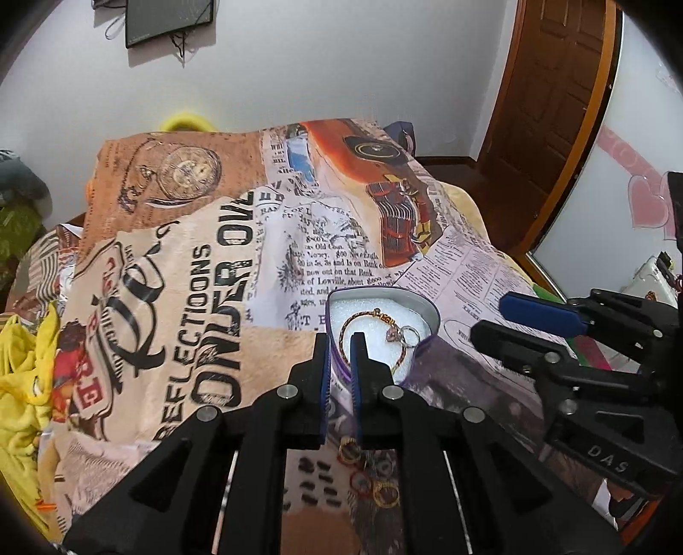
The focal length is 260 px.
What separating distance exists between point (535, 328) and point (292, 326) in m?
0.20

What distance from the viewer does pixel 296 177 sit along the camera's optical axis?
17.44 inches

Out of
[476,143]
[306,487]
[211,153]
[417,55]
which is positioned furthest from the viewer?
[476,143]

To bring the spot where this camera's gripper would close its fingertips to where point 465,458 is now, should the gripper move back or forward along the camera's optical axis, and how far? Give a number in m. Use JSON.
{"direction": "back", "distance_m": 0.079}

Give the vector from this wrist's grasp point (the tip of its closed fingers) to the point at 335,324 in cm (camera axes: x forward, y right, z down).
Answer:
(8.7, -0.6, 0.7)

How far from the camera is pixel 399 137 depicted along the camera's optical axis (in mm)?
1242

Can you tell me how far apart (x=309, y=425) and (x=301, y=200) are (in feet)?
0.95

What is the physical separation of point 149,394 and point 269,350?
112 millimetres

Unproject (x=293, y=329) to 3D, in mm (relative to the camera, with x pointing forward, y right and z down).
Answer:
(232, -45, 50)

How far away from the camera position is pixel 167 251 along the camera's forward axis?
24.3 cm

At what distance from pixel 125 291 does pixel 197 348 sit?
119mm

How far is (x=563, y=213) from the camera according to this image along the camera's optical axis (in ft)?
2.73

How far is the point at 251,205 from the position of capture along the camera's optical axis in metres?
0.30

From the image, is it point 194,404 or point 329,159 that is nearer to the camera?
point 194,404

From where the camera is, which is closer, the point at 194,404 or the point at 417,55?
the point at 194,404

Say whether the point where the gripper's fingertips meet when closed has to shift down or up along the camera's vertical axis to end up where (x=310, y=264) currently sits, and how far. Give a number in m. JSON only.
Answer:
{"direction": "up", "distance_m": 0.046}

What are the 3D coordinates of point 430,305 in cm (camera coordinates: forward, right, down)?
(22.5, 7.9, 2.7)

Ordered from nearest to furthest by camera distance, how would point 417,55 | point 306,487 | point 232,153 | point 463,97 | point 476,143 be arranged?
point 306,487, point 232,153, point 417,55, point 463,97, point 476,143

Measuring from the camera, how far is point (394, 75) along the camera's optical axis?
1153mm

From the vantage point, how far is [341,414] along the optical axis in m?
0.19

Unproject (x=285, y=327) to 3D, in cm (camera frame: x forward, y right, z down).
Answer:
(22.8, -5.1, 4.7)

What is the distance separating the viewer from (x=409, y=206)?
38.6cm

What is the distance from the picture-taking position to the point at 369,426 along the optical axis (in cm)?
6.8

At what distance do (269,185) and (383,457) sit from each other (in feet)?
1.18

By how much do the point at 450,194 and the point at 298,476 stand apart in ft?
1.72

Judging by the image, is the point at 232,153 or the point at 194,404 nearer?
the point at 194,404

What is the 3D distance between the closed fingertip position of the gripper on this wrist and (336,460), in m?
0.10
